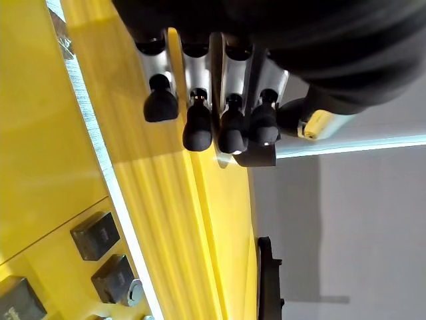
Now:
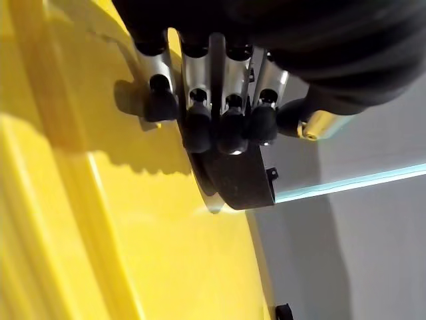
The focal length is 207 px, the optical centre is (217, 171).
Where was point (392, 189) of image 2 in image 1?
[379, 156]
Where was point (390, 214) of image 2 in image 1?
[371, 177]
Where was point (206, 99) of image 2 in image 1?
on the gripper
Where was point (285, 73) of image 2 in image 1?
on the gripper
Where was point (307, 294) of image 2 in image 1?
[286, 235]
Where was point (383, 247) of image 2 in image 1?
[358, 204]
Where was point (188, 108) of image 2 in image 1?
on the gripper
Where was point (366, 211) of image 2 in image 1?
[351, 172]
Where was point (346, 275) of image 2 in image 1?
[321, 224]
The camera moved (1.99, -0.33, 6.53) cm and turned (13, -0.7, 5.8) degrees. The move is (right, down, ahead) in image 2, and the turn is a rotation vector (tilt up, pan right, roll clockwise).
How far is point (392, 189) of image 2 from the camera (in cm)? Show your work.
Same point in image 1: (379, 156)
Lens distortion: small
With the camera's turn undone = (379, 156) rotated by (-13, 0.7, -5.8) degrees = (383, 187)
Parallax in x = 383 - 392 = -9 px, too small to triangulate
Depth: about 72.8 cm
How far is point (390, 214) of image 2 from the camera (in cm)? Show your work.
Same point in image 1: (371, 177)
Lens distortion: small
With the camera's turn undone = (371, 177) rotated by (-13, 0.7, -5.8) degrees = (381, 209)
Parallax in x = 381 - 390 = -9 px, too small to triangulate
Depth: about 73.3 cm
